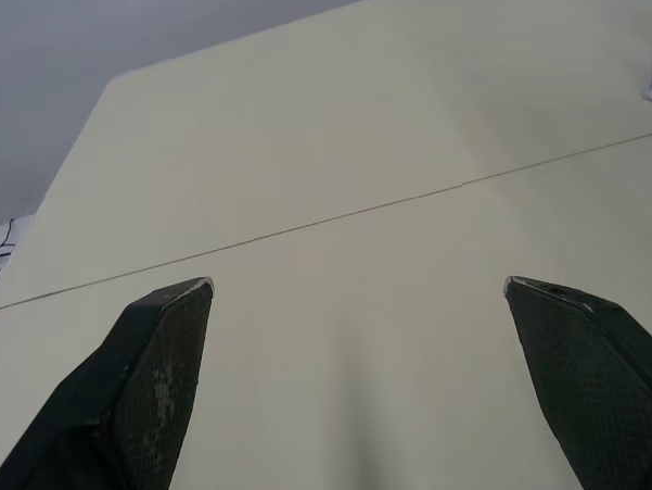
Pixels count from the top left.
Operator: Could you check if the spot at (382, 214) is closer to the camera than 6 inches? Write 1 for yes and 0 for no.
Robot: 0
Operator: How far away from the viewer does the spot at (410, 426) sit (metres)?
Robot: approximately 0.166 metres
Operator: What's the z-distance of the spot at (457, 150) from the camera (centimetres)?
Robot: approximately 28.4 centimetres
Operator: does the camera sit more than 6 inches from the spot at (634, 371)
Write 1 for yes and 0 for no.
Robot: 0
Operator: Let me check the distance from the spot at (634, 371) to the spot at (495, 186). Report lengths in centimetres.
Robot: approximately 20.7 centimetres
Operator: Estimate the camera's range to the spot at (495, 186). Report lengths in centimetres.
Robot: approximately 25.2 centimetres
